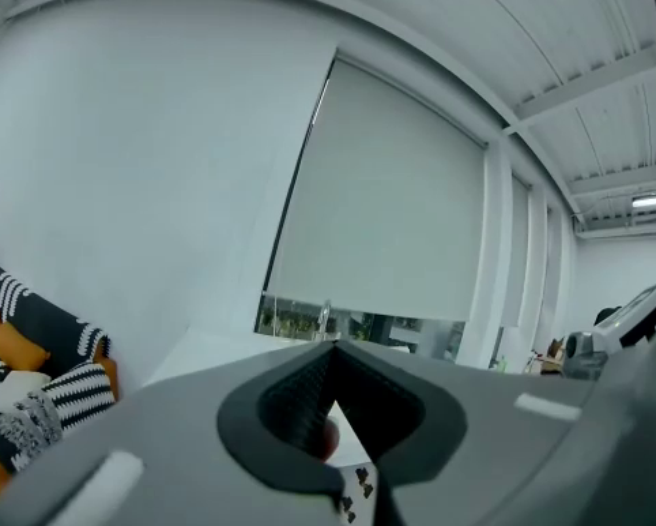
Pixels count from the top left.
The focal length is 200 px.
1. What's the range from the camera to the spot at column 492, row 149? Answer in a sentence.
The distance from the camera to the spot at column 492, row 149 comes out to 140.6 centimetres.
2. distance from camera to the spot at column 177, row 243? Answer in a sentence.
From the viewpoint of this photo, the spot at column 177, row 243 is 67.6 centimetres away.
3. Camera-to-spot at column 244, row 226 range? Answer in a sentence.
Measured from the camera, the spot at column 244, row 226 is 75.1 centimetres away.
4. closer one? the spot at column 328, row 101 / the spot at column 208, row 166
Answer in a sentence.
In the comparison between the spot at column 328, row 101 and the spot at column 208, row 166, the closer to the camera is the spot at column 208, row 166.
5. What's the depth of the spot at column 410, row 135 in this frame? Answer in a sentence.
Judging by eye, the spot at column 410, row 135 is 118.0 centimetres from the camera.
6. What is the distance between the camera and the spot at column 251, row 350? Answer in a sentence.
The spot at column 251, row 350 sits 70.6 centimetres from the camera.
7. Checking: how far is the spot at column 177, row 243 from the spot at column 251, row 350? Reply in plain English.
Straight-line distance, the spot at column 177, row 243 to the spot at column 251, row 350: 48.3 centimetres.
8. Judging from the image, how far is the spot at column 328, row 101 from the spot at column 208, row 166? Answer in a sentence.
distance from the spot at column 328, row 101 to the spot at column 208, row 166 is roughly 80.4 centimetres
